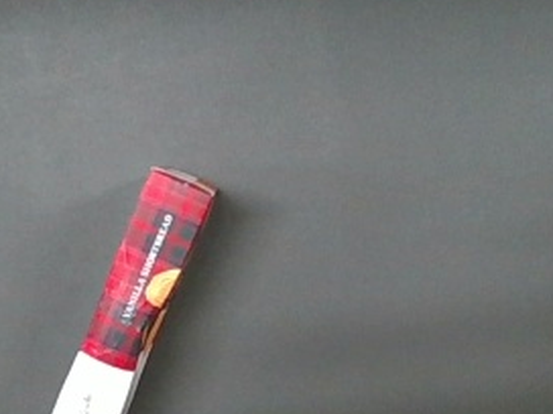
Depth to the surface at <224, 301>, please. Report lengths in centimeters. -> 55.9
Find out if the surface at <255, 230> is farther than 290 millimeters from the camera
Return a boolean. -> true
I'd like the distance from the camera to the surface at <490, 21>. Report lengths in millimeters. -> 563
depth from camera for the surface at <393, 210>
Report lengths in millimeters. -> 563
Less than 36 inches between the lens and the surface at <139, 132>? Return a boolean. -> true
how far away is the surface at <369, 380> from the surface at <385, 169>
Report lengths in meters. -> 0.151
